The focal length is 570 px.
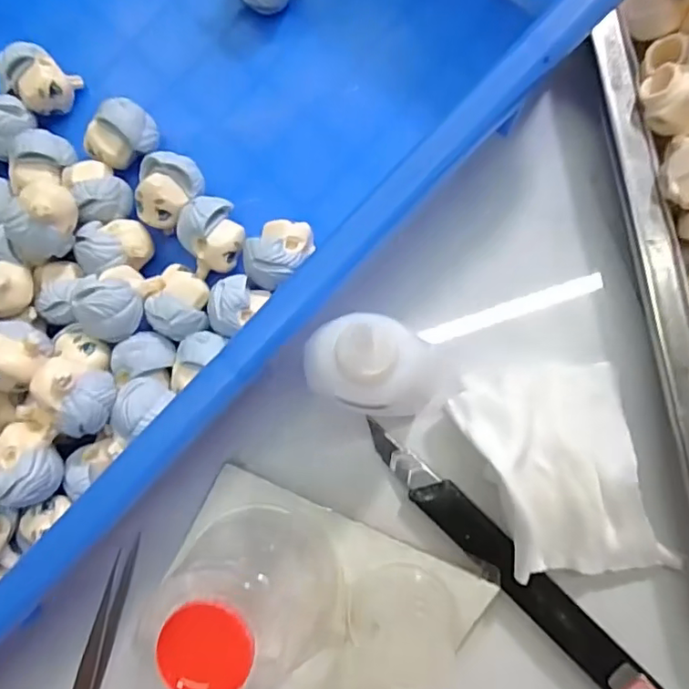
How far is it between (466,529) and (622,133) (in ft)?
0.487

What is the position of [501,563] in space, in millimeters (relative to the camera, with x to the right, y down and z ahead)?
(55, 77, 199)

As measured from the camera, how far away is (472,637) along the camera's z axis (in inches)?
8.13

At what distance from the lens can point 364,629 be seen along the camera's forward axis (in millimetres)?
200

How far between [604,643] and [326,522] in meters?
0.103

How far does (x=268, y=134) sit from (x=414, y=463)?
5.63 inches

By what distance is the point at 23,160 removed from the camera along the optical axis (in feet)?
0.722

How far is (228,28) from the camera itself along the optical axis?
0.801 ft

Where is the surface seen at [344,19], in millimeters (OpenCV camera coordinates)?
(0, -132, 240)

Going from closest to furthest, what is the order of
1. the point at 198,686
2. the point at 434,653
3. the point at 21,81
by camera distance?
the point at 198,686 < the point at 434,653 < the point at 21,81

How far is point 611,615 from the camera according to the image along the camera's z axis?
0.204 m

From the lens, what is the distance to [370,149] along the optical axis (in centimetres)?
23.1

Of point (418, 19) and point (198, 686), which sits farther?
point (418, 19)

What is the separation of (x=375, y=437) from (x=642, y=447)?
9.5 cm

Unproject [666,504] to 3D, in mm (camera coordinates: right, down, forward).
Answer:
(113, 57, 204)

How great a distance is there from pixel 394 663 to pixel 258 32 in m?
0.251

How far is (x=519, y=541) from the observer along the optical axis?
0.626 feet

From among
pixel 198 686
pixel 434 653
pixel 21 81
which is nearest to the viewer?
pixel 198 686

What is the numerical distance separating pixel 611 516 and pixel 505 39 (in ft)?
0.589

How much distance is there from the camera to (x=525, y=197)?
226 mm

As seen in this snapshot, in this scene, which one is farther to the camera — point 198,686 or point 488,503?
point 488,503

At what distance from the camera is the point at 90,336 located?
0.206m
